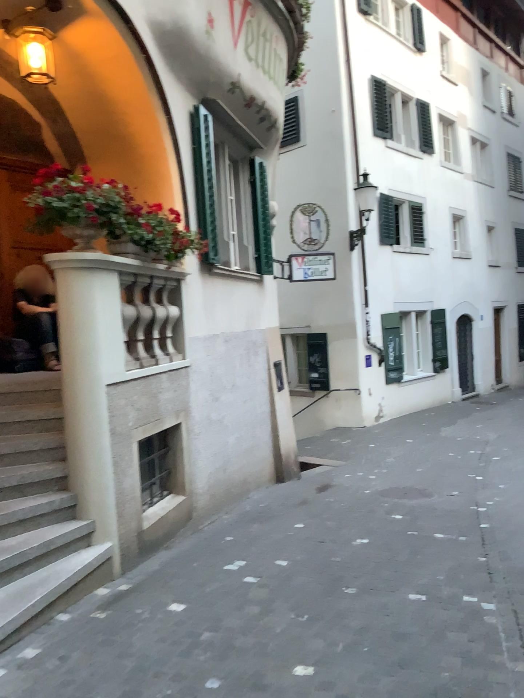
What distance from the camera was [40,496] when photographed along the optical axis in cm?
392

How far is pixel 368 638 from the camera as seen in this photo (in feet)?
10.3

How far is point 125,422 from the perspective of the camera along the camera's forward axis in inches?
172

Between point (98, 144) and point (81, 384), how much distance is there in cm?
170

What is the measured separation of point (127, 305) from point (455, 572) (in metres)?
3.18

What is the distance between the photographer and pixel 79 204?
3.90m

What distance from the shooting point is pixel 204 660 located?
9.51 feet

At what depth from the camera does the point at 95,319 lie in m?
4.03

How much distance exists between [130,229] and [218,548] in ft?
8.50

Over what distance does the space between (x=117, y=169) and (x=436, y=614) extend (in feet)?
11.7

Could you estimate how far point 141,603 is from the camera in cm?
357

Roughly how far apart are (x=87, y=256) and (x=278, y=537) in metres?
2.77

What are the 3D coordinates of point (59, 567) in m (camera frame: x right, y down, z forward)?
(-1.25, 1.35, 3.61)

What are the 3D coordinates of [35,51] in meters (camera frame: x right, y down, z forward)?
(-1.61, -2.11, 4.10)

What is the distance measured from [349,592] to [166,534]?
171cm

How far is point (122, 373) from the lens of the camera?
4324 millimetres

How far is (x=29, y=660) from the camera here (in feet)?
9.52

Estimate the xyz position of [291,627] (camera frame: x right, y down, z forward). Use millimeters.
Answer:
(166, 1551, 3267)
